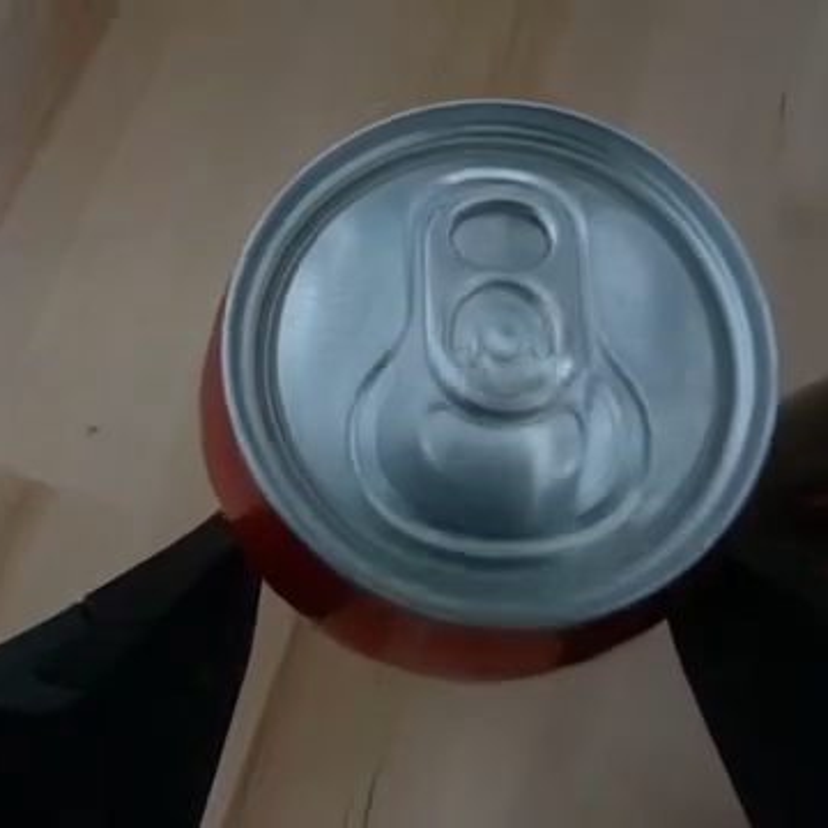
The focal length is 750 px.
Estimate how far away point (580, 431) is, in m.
0.076
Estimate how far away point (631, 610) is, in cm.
7.4
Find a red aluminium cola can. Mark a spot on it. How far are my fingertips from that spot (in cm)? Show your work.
Where the fingertips would meet: at (465, 551), depth ≈ 11.0 cm
Red aluminium cola can: at (491, 382), depth ≈ 7.6 cm
Forward = object depth - fingertip depth = 7.6 - 11.0 = -3.4 cm
Right of the fingertips ≈ 0.0 cm
Down from the fingertips ≈ -2.3 cm
Total distance = √(forward² + right² + down²) = √((-3.4)² + 0.0² + (-2.3)²) = 4.1 cm
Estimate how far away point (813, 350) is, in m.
0.210
